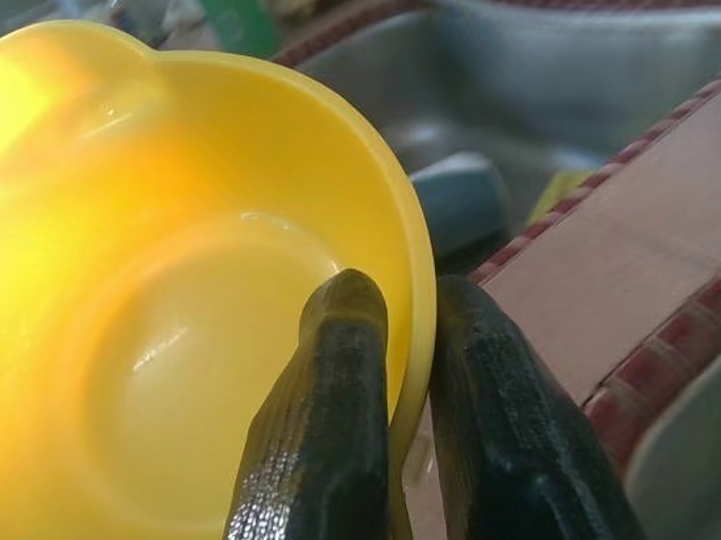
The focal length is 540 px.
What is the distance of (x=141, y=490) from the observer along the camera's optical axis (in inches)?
5.23

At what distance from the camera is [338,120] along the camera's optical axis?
0.335ft

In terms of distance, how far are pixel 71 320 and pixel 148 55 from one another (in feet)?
0.254

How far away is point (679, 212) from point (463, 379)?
0.593ft

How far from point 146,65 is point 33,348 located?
8.4cm

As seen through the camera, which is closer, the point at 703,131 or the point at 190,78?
the point at 190,78

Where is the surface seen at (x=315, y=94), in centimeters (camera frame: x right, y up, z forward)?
(-0.9, 3.5, 10.4)

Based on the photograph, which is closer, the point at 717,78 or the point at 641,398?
the point at 641,398

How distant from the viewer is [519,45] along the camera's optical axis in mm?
441

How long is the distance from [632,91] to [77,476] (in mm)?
398

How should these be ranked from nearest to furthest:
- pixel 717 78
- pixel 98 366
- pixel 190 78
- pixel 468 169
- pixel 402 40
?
1. pixel 190 78
2. pixel 98 366
3. pixel 717 78
4. pixel 468 169
5. pixel 402 40

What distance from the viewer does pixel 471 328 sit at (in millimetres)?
74

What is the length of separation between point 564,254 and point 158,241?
0.150 meters

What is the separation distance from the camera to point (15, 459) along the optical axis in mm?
136

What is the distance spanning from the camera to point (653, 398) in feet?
0.522

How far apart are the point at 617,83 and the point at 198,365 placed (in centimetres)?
36.8

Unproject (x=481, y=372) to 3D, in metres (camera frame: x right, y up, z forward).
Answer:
(0.015, -0.013, 0.067)

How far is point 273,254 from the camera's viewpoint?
144mm

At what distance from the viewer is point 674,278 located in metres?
0.183

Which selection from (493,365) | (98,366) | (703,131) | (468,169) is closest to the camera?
(493,365)

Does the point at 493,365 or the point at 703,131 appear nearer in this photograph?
the point at 493,365

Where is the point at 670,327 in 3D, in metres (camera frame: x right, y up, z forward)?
(0.101, -0.019, 0.171)

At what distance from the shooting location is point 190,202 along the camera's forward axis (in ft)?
0.493
